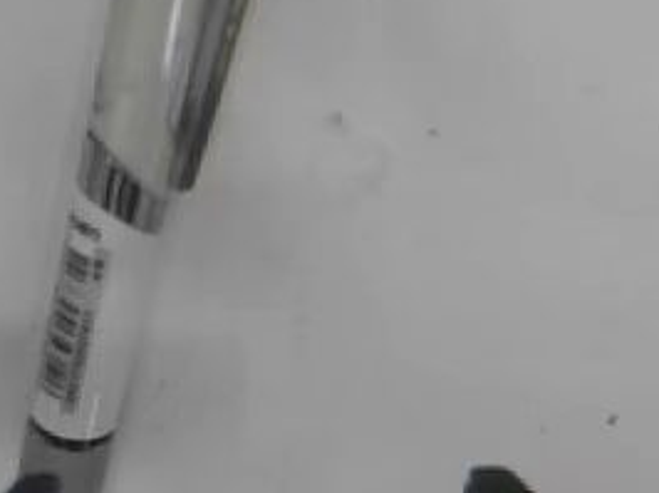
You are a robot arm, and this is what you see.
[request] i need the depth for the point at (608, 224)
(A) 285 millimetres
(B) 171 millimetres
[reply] (B)
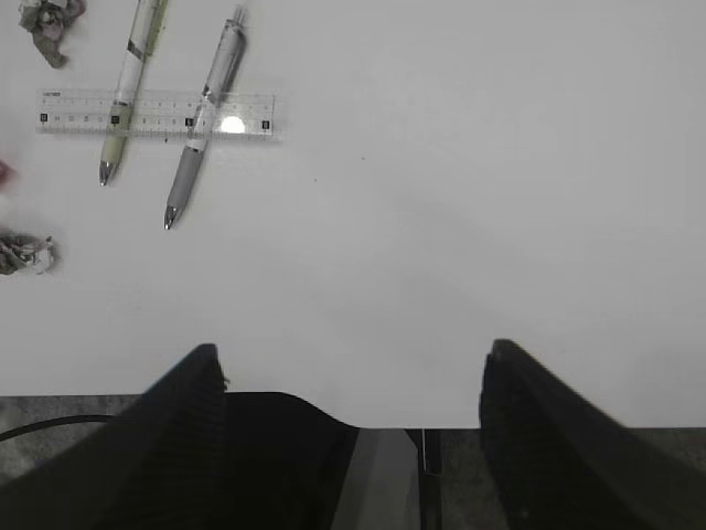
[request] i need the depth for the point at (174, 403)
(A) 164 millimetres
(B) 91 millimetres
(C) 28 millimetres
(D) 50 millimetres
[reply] (B)
